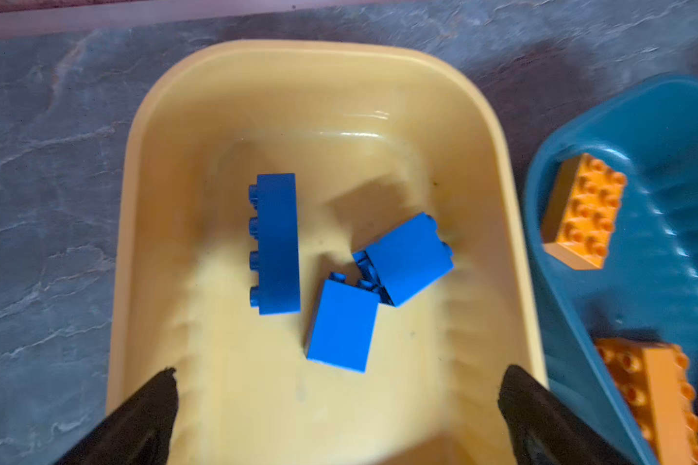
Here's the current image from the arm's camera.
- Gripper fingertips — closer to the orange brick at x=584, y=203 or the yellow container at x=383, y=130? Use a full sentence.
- Relative to the fingertips, the closer of the orange brick at x=584, y=203 and the yellow container is the yellow container.
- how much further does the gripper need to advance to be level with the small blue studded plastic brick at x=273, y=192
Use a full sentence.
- The forward offset of the small blue studded plastic brick at x=273, y=192 from the gripper's fingertips along the gripper's axis is 8.7 cm.
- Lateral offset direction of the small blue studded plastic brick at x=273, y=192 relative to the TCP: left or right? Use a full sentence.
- To line up with the small blue studded plastic brick at x=273, y=192, the gripper must shift left.
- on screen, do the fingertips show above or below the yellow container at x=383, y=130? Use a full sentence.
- In the picture, the fingertips are below the yellow container at x=383, y=130.
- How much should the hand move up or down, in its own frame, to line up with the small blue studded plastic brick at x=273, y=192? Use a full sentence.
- Seen from the wrist camera, the small blue studded plastic brick at x=273, y=192 sits off the gripper axis vertically, at 1.7 cm up.
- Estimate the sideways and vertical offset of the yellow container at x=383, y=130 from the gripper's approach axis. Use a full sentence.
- The sideways and vertical offset from the gripper's axis to the yellow container at x=383, y=130 is 3.0 cm right and 3.2 cm up.
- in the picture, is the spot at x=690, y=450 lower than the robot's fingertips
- Yes.
